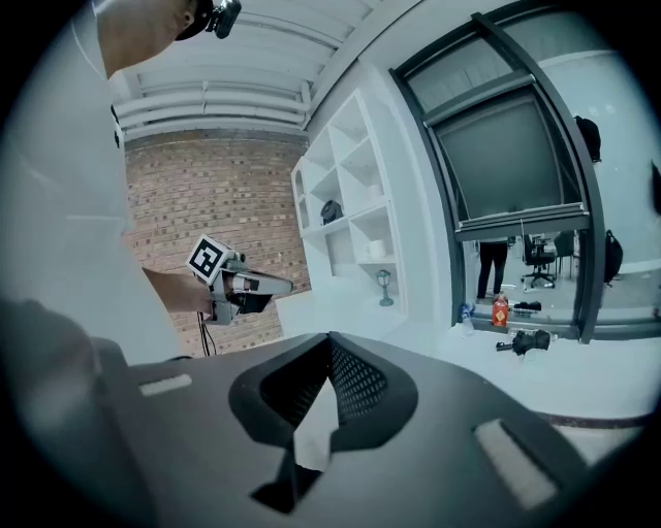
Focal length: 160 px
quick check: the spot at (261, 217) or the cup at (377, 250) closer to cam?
The cup at (377, 250)
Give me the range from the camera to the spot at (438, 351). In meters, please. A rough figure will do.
0.76 m
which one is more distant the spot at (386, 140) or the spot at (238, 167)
The spot at (238, 167)
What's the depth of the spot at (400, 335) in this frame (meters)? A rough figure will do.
0.58 m
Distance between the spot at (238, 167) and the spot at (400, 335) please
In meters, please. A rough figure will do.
1.81 m
